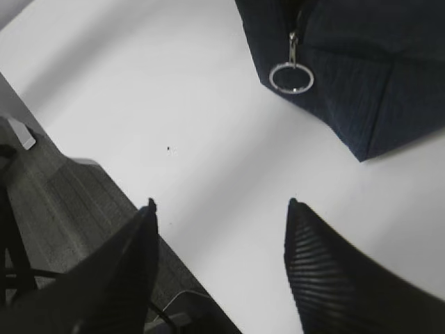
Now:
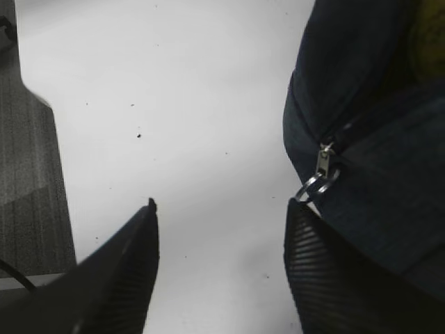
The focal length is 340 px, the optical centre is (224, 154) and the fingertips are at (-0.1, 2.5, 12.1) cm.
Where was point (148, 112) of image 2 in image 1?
[170, 129]
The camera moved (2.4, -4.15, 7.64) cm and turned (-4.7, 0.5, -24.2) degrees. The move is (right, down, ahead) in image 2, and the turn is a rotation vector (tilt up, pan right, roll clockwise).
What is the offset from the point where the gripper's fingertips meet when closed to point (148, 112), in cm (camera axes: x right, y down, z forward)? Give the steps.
In image 1: (170, 129)
Lens distortion: small
With the camera's turn undone = (170, 129) rotated by (4.7, -0.5, 24.2) degrees = (187, 81)
Disparity in x = 187 - 148 = 39 px
Pixels from centre = 187 - 224 = -37 px
Depth = (focal length * move right - pixels from centre * move ahead) / disparity = (340 * 2.4 - (-37) * 7.64) / 39 = (816 - (-282.68)) / 39 = 1098.68 / 39 = 28.2 cm
Right of the camera = (x - centre x) * depth / focal length = (148 - 224) * 28.2 / 340 = -6.3 cm
Down from the camera = (y - centre y) * depth / focal length = (112 - 154) * 28.2 / 340 = -3.5 cm
From the fingertips = (right, down, depth) - fingertips = (-6.3, -3.5, 28.2) - (-0.1, 2.5, 12.1) = (-6.2, -6.0, 16.1) cm
If I closed now, would that point be between the fingertips? no
